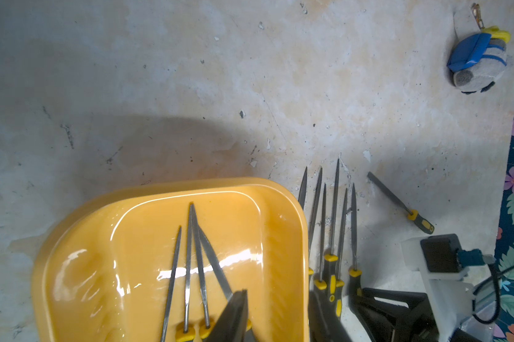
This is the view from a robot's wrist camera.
the thin dark blade @ [371, 177] forward offset from the gripper tips along the gripper's axis:
7.8 in
the thin dark blade @ [371, 177] offset from gripper (L/R):
Right by 4.9 in
